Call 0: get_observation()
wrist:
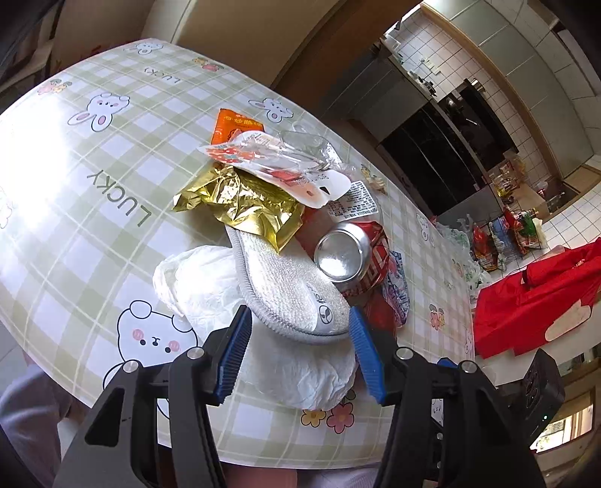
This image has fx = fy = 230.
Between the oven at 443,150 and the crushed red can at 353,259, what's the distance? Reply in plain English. They're about 82.9 inches apart.
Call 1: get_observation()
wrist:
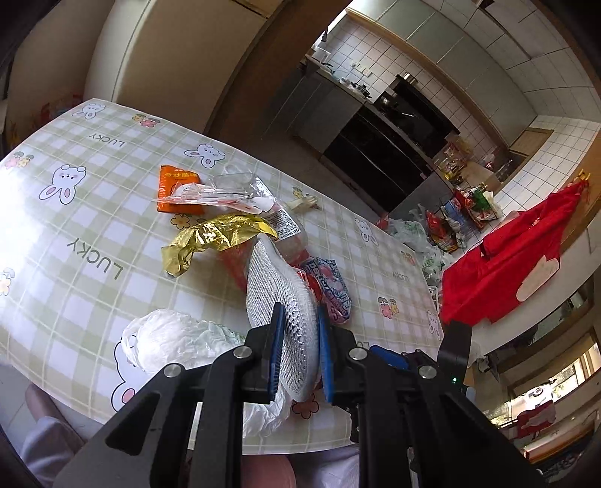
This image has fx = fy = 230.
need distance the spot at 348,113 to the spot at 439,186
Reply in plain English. 43.2 inches
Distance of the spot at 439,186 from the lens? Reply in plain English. About 72.5 inches.
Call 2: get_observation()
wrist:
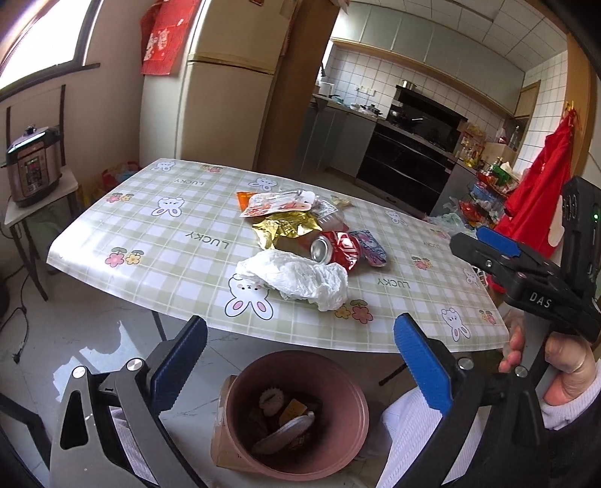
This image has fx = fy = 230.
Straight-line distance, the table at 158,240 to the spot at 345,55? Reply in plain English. Close to 124.0 inches.
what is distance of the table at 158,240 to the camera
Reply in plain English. Its depth is about 15.8 inches.
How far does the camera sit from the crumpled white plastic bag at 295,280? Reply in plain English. About 12.7 inches.
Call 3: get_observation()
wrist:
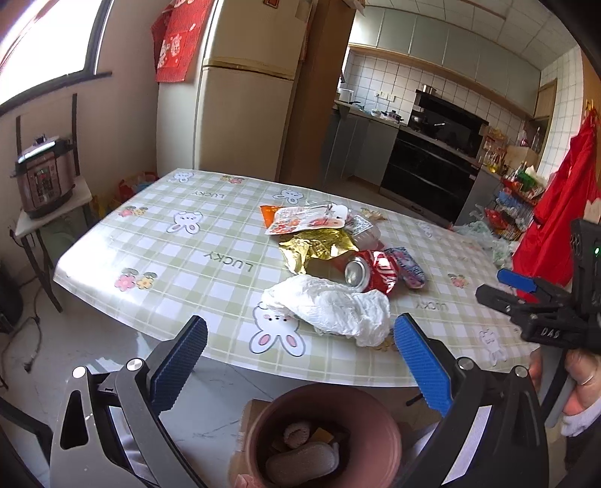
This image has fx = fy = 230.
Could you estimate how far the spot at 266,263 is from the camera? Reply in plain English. It's roughly 16.6 inches from the lens.
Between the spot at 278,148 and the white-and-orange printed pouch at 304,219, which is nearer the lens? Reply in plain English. The white-and-orange printed pouch at 304,219 is the nearer one.
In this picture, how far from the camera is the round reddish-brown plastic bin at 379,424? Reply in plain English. It's about 12.7 inches away.
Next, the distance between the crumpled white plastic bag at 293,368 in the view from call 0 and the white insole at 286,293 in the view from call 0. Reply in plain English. Just about 1.9 inches.
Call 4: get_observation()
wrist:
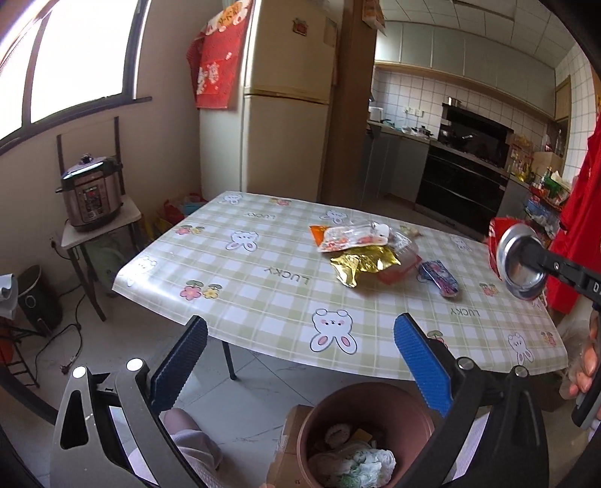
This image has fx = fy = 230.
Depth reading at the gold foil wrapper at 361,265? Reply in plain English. The camera is 17.6 inches from the gold foil wrapper at 361,265.
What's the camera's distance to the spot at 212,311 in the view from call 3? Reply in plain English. About 12.5 inches.
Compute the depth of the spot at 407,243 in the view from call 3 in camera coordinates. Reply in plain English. Looks like 23.6 inches.
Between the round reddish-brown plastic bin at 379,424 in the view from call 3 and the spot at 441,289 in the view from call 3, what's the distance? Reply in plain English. 13.0 inches
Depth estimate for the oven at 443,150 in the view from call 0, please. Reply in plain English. Roughly 64.6 inches from the viewpoint.
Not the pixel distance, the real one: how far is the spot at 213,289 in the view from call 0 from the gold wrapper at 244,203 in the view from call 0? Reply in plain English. 2.8 inches or so.
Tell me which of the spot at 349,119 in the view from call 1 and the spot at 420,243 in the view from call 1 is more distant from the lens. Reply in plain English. The spot at 349,119 in the view from call 1 lies farther out.
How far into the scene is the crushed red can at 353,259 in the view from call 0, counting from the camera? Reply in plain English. Roughly 7.9 inches from the viewpoint.
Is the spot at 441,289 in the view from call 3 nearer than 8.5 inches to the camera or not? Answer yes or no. No
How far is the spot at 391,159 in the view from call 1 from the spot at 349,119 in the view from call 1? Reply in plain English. Around 21.5 inches.
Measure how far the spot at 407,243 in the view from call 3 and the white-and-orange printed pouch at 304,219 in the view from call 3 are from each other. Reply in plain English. Just about 12.8 inches.
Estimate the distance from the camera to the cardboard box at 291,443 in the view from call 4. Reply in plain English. Depth: 17.8 inches.
